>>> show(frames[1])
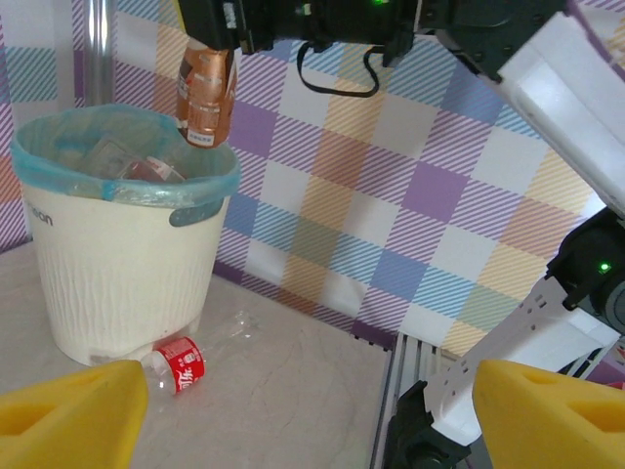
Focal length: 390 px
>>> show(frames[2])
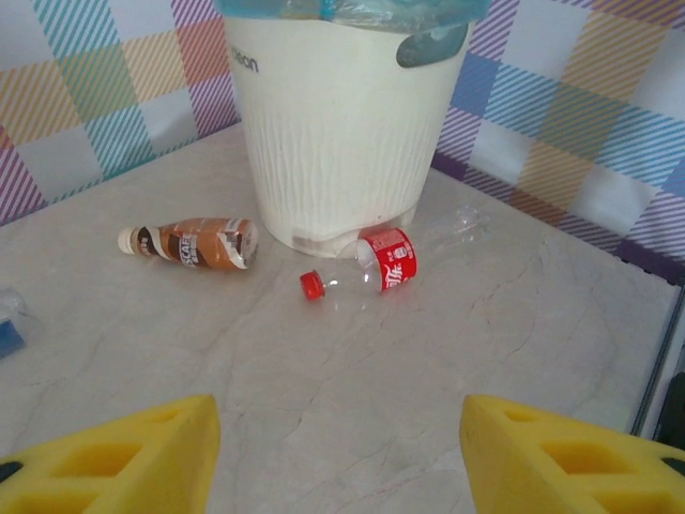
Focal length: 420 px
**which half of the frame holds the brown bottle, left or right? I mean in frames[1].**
left

